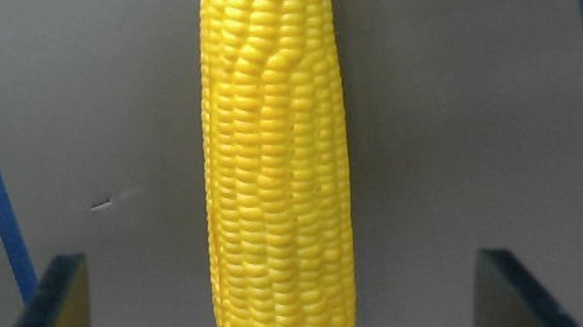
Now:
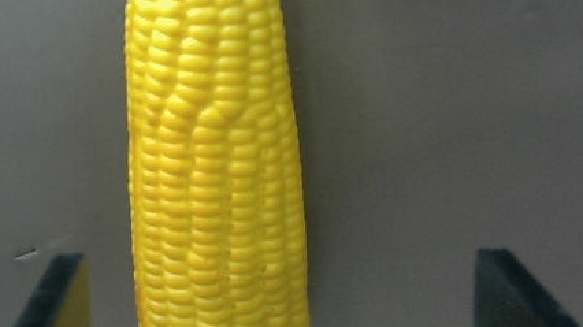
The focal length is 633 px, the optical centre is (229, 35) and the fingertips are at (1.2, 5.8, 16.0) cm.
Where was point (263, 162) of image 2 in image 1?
[318, 100]
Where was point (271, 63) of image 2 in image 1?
[323, 20]
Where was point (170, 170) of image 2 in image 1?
[243, 107]
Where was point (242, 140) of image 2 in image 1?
[302, 81]
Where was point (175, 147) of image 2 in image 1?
[248, 88]
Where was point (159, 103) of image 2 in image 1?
[234, 53]
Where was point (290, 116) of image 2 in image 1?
[337, 67]
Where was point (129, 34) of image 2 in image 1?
[205, 1]
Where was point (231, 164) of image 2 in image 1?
[293, 101]
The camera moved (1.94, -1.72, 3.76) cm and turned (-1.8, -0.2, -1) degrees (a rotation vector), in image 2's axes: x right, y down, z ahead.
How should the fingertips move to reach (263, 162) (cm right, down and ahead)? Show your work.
In image 1: (318, 100)
Lens distortion: small
With the camera's turn undone = (318, 100) rotated by (1.8, 0.2, 1) degrees = (319, 82)
Parallax in y = 82 - 162 = -80 px
Pixels from centre = 82 - 35 = 47 px
Depth = (focal length × move down - pixels from centre × move ahead) / parallax = (633 × (-1.72) - 47 × 3.76) / (-80) = (-1088.76 - 176.72) / (-80) = -1265.48 / (-80) = 15.8 cm
Right of the camera = (x - centre x) × depth / focal length = (263 - 229) × 15.8 / 633 = 0.8 cm
Down from the camera = (y - centre y) × depth / focal length = (162 - 35) × 15.8 / 633 = 3.2 cm
From the fingertips = (right, down, depth) - fingertips = (0.8, 3.2, 15.8) - (1.2, 5.8, 16.0) = (-0.4, -2.6, -0.2) cm
Is that point where the fingertips would close? no
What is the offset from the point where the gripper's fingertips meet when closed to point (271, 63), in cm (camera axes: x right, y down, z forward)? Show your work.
In image 1: (323, 20)
Lens distortion: small
With the camera's turn undone = (323, 20) rotated by (1.8, 0.2, 1) degrees = (326, 2)
Parallax in y = 2 - 63 = -61 px
Pixels from centre = 2 - 35 = -33 px
Depth = (focal length × move down - pixels from centre × move ahead) / parallax = (633 × (-1.72) - (-33) × 3.76) / (-61) = (-1088.76 - (-124.08)) / (-61) = -964.68 / (-61) = 15.8 cm
Right of the camera = (x - centre x) × depth / focal length = (271 - 229) × 15.8 / 633 = 1.0 cm
Down from the camera = (y - centre y) × depth / focal length = (63 - 35) × 15.8 / 633 = 0.7 cm
From the fingertips = (right, down, depth) - fingertips = (1.0, 0.7, 15.8) - (1.2, 5.8, 16.0) = (-0.2, -5.1, -0.2) cm
Is that point where the fingertips would close? no
